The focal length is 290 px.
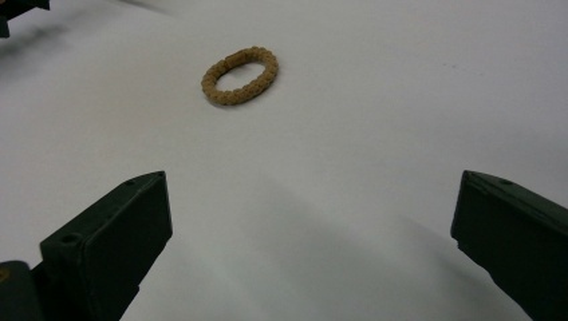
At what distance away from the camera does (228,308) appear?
0.114 meters

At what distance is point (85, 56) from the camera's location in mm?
308

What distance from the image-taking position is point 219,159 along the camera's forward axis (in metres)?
0.165

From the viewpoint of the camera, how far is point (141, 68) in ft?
0.848

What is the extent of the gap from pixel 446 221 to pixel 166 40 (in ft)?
0.920

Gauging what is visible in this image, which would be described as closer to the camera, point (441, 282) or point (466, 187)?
point (466, 187)

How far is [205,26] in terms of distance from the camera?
0.916ft

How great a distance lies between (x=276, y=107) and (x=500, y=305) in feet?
0.458

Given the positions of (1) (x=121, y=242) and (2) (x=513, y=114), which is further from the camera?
(2) (x=513, y=114)

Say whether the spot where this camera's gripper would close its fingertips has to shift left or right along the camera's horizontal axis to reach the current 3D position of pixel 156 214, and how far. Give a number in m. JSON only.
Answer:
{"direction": "left", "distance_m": 0.044}

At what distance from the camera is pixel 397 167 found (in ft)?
0.441

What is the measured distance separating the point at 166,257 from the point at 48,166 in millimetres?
135

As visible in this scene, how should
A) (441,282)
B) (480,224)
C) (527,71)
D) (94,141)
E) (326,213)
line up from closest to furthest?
1. (480,224)
2. (441,282)
3. (326,213)
4. (527,71)
5. (94,141)

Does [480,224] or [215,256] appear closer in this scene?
[480,224]

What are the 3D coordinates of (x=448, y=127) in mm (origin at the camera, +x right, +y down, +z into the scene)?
(80, -16, 141)

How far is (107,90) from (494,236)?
0.925ft

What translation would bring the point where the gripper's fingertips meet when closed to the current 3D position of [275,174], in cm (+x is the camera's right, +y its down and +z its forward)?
(-1.3, 0.1, 3.7)

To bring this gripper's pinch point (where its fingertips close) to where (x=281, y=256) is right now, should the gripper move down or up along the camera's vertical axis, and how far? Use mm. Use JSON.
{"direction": "down", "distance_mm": 34}

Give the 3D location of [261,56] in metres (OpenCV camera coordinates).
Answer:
(-0.016, -0.075, 0.210)

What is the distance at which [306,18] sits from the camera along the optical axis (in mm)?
241

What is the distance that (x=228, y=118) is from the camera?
7.32 inches

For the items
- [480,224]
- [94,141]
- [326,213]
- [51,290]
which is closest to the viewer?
[51,290]

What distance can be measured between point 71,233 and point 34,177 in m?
0.190

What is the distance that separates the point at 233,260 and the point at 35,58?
386 mm

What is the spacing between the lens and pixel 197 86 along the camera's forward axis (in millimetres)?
217

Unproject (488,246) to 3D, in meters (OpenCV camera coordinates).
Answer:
(0.053, 0.023, 0.075)

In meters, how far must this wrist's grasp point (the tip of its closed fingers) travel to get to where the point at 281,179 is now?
0.035
